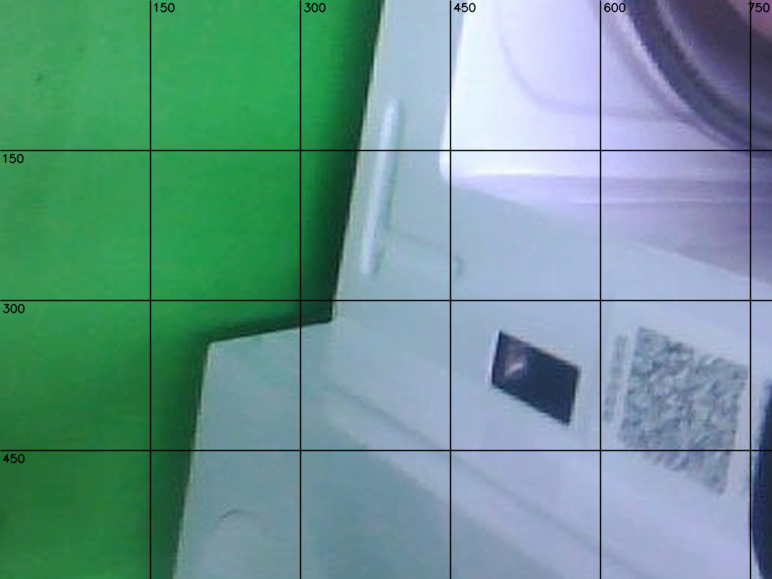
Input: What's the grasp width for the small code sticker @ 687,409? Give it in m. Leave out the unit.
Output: 0.024
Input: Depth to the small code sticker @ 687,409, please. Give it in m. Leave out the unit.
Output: 0.189
